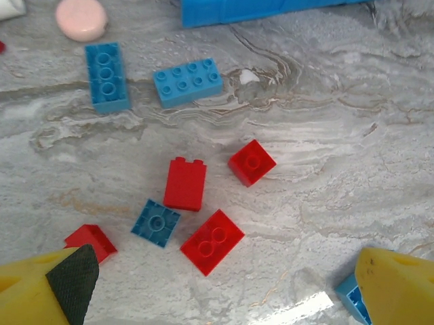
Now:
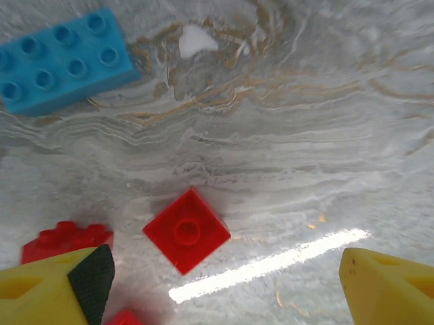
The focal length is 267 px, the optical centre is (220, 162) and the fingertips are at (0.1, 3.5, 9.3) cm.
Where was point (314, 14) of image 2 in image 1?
[305, 67]
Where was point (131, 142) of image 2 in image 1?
[215, 123]
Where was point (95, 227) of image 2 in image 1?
[197, 161]
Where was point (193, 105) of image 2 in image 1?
[248, 106]
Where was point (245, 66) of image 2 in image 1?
[273, 89]
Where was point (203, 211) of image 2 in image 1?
[260, 151]
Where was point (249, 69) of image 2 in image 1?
[275, 90]
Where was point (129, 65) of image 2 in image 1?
[221, 82]
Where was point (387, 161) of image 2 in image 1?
[353, 139]
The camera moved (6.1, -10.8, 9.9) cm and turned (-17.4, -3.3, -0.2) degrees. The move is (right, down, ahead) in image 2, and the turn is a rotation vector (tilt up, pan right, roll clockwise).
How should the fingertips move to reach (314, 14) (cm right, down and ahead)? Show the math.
Same point in image 1: (305, 67)
Lens distortion: small
With the camera's turn undone = (305, 67) rotated by (17.4, 3.3, 0.2) degrees = (340, -42)
Parallax in y = -42 - 14 = -56 px
Pixels from centre = -42 - 162 = -204 px
Depth = (focal length * move down - pixels from centre * move ahead) / parallax = (267 * (-10.8) - (-204) * 9.9) / (-56) = (-2883.6 - (-2019.6)) / (-56) = -864 / (-56) = 15.4 cm
Right of the camera ≈ 5.5 cm
Down from the camera ≈ -8.7 cm
From the fingertips = (right, down, depth) - fingertips = (5.5, -8.7, 15.4) - (0.1, 3.5, 9.3) = (5.4, -12.2, 6.1) cm
Would the fingertips close on that exact spot? no
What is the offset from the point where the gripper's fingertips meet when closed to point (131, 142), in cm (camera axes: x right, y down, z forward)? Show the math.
Same point in image 1: (215, 123)
Lens distortion: small
With the camera's turn undone = (215, 123) rotated by (17.4, 3.3, 0.2) degrees = (231, 33)
Parallax in y = 33 - 142 = -109 px
Pixels from centre = 33 - 162 = -129 px
Depth = (focal length * move down - pixels from centre * move ahead) / parallax = (267 * (-10.8) - (-129) * 9.9) / (-109) = (-2883.6 - (-1277.1)) / (-109) = -1606.5 / (-109) = 14.7 cm
Right of the camera = (x - centre x) * depth / focal length = (131 - 220) * 14.7 / 267 = -4.9 cm
Down from the camera = (y - centre y) * depth / focal length = (142 - 162) * 14.7 / 267 = -1.1 cm
From the fingertips = (right, down, depth) - fingertips = (-4.9, -1.1, 14.7) - (0.1, 3.5, 9.3) = (-5.0, -4.6, 5.4) cm
Would the fingertips close on that exact spot? no
